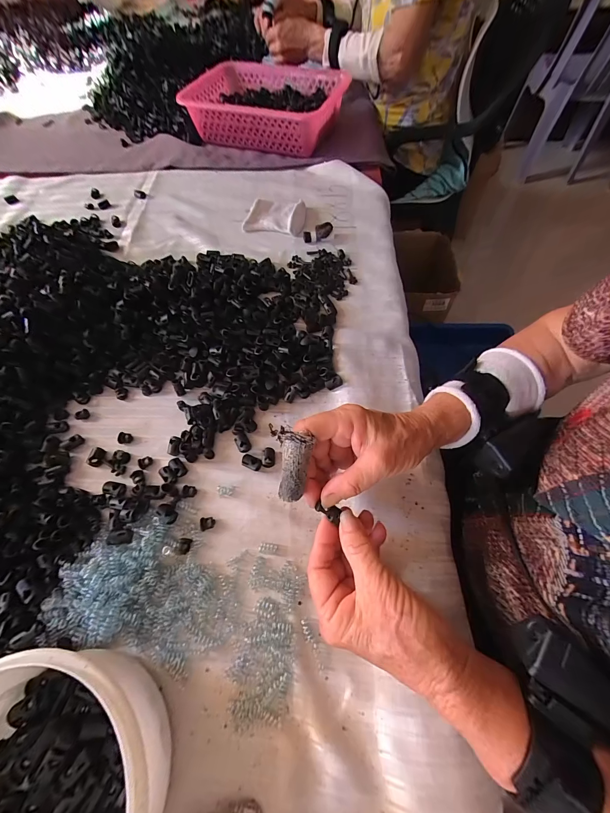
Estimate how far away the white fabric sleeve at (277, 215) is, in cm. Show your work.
Edges: (243, 220), (304, 225)
Physical span ~ 9.9 cm
Span in pixels = sqrt((304 - 243)**2 + (225 - 220)**2) = 61 px
Focal length ~ 310 px
Depth = focal length * physical span / span in pixels = 310 * 9.9 / 61 = 50.3 cm
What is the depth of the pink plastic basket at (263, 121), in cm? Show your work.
Edges: (176, 96), (336, 116)
Physical span ~ 30.1 cm
Span in pixels = sqrt((336 - 176)**2 + (116 - 96)**2) = 161 px
Depth = focal length * physical span / span in pixels = 310 * 30.1 / 161 = 58.0 cm
